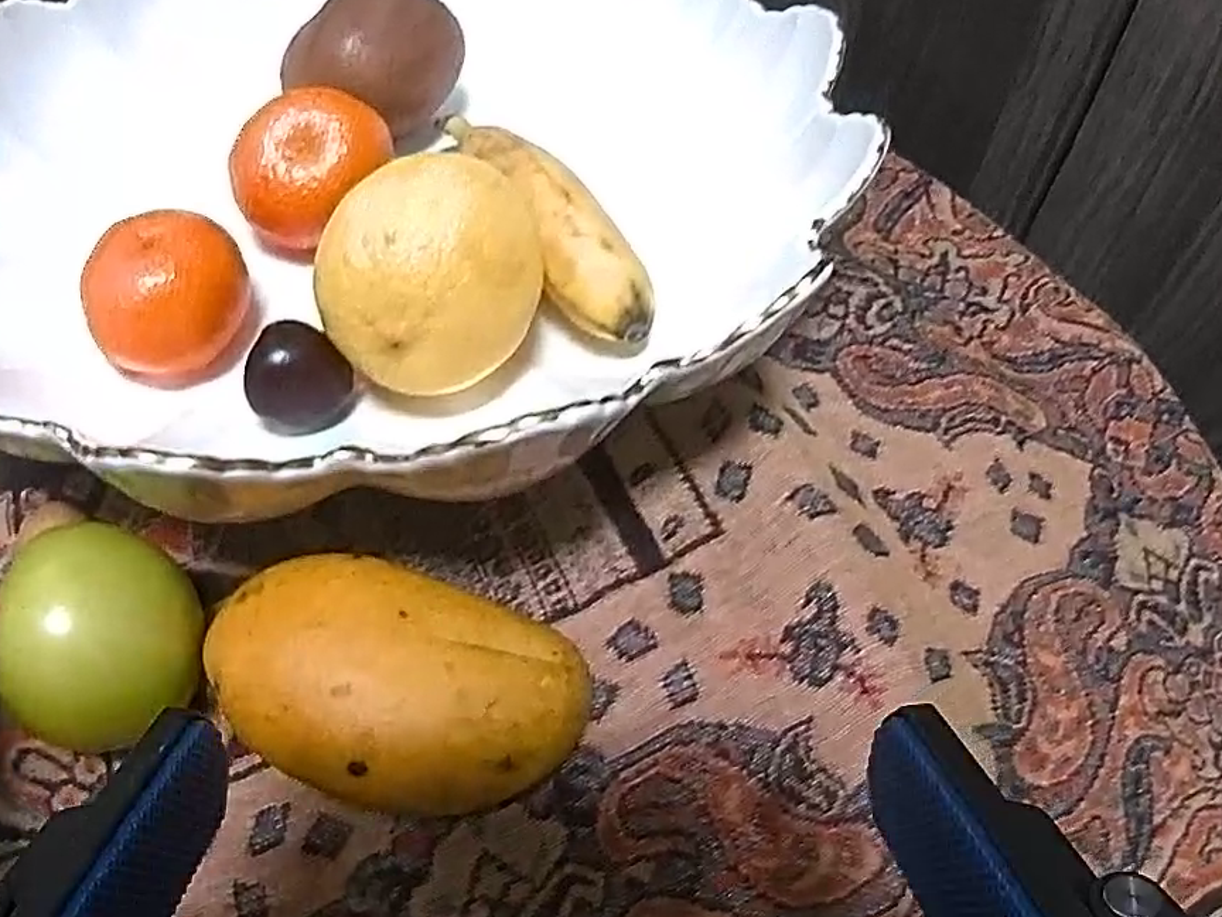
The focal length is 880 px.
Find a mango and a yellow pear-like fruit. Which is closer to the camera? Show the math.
Mango: at (372, 679), depth ≈ 15.1 cm
Yellow pear-like fruit: at (427, 263), depth ≈ 17.9 cm
Compare the depths: 15.1 < 17.9
Closer to the camera: mango
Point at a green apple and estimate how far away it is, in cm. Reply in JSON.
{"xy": [96, 621], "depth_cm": 14.8}
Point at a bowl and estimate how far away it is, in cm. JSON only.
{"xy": [631, 53], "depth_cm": 27.9}
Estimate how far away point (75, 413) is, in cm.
19.8
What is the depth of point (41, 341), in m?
0.210
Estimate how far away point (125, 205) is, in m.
0.254
